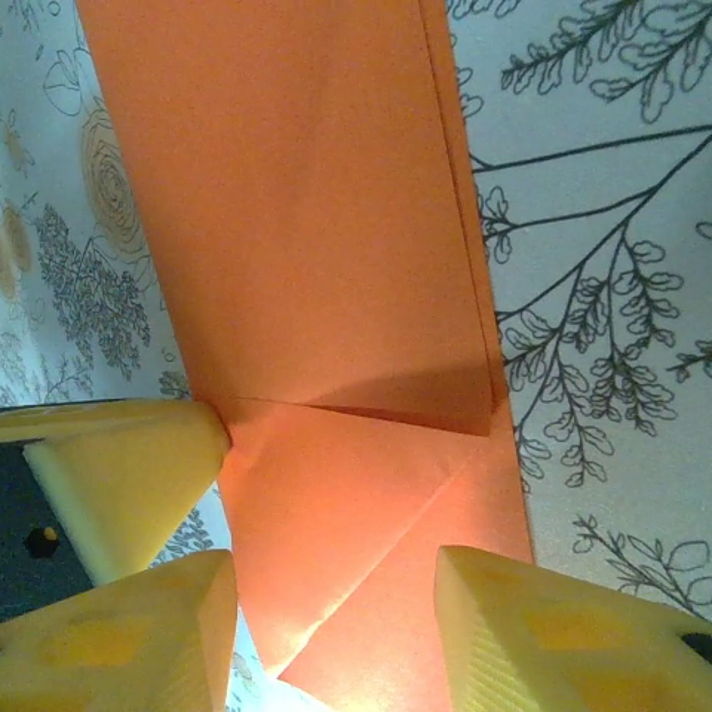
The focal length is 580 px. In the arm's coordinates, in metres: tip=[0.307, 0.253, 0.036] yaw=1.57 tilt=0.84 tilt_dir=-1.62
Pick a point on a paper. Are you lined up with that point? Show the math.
Paper: at (292, 141)
Going straight down, the gripper lands at: (427, 513)
Offset right in the image ≈ -0.032 m
Offset up in the image ≈ 0.064 m
Image right, in the arm's axes = (cos(yaw), sin(yaw)) = (cos(1.57), sin(1.57)) = (0.001, 1.000)
Image up, in the arm's axes = (-sin(yaw), cos(yaw)) = (-1.000, 0.001)
Move = offset right × image right + offset up × image up = -0.032 × (0.001, 1.000) + 0.064 × (-1.000, 0.001) = (-0.064, -0.032) m
Goal = tip + move = (0.307, 0.253) + (-0.064, -0.032) = (0.243, 0.221) m
Distance to move = √((-0.064)² + (-0.032)²) = 0.072 m
Lined up (within 0.02 m)? 0.072 ≥ 0.02, so no
